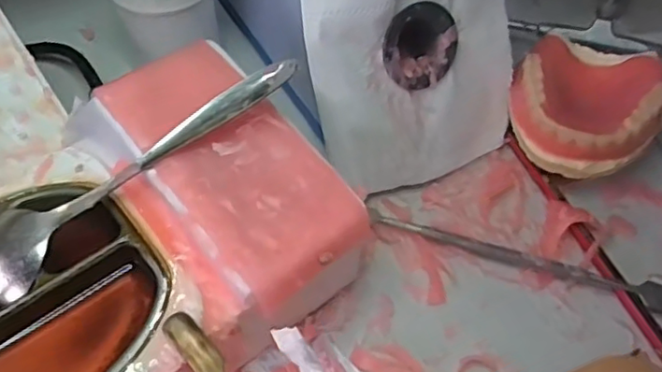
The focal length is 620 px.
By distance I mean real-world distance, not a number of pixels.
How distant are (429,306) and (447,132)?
0.283 feet

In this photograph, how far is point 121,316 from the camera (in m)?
0.233

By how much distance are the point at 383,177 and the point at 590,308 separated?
0.110 meters

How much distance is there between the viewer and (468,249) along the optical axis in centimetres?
29.1

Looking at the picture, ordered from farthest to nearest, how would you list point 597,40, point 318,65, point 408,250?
point 597,40 > point 408,250 > point 318,65

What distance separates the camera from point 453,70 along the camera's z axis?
0.969ft

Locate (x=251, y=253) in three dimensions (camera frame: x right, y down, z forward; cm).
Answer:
(-2.9, 2.4, 21.9)

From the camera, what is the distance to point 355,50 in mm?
266

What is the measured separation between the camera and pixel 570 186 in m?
0.318

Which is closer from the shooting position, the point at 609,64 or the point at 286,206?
the point at 286,206

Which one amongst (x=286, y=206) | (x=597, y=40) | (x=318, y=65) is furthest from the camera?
(x=597, y=40)

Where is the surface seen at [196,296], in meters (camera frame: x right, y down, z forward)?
(-0.048, 0.040, 0.219)

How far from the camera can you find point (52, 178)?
0.246m

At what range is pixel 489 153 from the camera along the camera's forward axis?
0.324 meters

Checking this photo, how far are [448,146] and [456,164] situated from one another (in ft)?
0.037

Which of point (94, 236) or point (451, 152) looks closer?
point (94, 236)

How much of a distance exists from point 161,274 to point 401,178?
0.130m

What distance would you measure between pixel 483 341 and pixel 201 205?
138mm

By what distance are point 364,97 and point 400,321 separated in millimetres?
101

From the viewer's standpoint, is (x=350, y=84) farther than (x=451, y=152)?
No

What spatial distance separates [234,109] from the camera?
0.235m

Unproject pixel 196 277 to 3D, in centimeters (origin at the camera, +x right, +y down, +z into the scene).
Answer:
(-4.9, 3.3, 22.3)

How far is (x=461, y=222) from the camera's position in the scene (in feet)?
1.001
